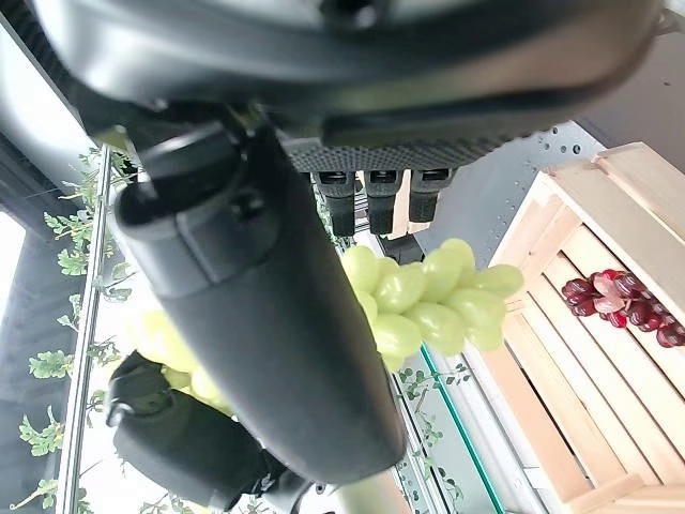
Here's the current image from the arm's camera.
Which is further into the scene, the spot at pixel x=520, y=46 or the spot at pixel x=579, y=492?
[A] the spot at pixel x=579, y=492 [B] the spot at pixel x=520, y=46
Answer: A
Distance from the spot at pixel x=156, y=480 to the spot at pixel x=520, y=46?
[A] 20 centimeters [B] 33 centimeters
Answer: A
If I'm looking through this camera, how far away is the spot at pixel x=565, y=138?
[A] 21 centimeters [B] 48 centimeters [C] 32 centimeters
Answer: B
